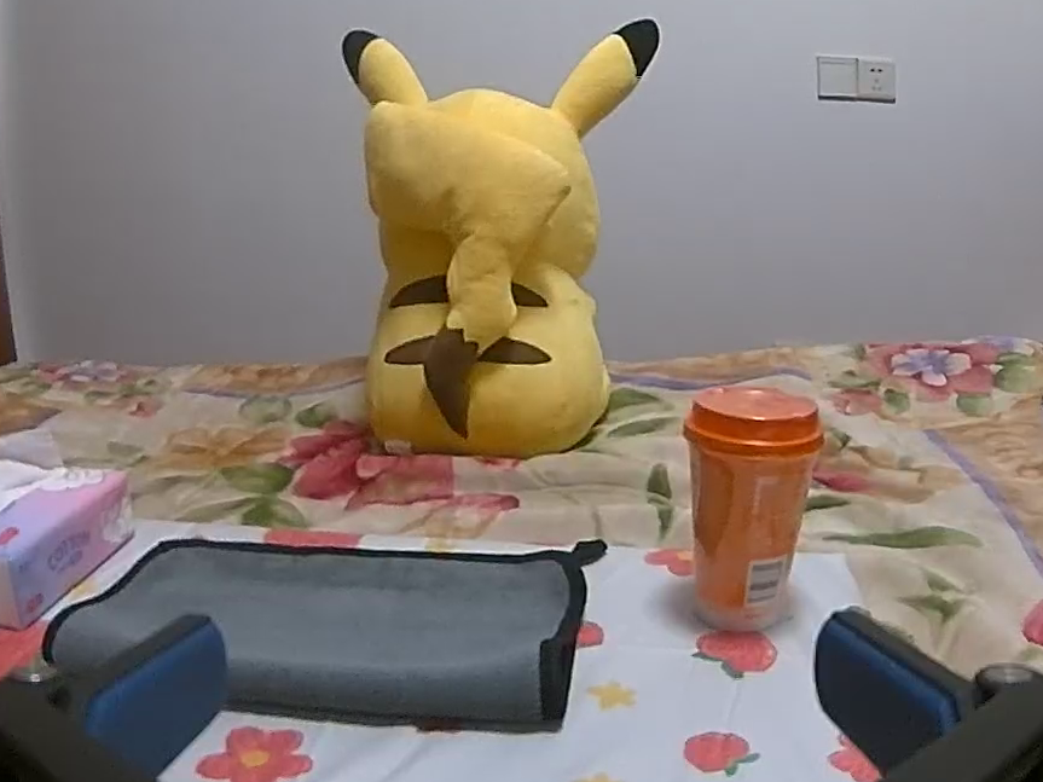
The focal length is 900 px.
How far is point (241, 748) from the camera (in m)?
0.418
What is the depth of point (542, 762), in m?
0.415
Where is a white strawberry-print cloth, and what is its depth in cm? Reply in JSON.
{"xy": [691, 749], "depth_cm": 41.9}
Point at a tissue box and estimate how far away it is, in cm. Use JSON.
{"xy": [7, 569], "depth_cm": 50.0}
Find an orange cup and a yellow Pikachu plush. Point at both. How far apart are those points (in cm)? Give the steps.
Orange cup: at (752, 439), depth ≈ 49.0 cm
Yellow Pikachu plush: at (484, 357), depth ≈ 84.4 cm
Gap in the image plane ≈ 18.0 cm
Depth gap = 84.4 − 49.0 = 35.4 cm
Straight-line distance = √(gap in the image plane² + depth gap²) = √(18.0² + 35.4²) = 39.7 cm
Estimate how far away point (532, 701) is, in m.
0.434
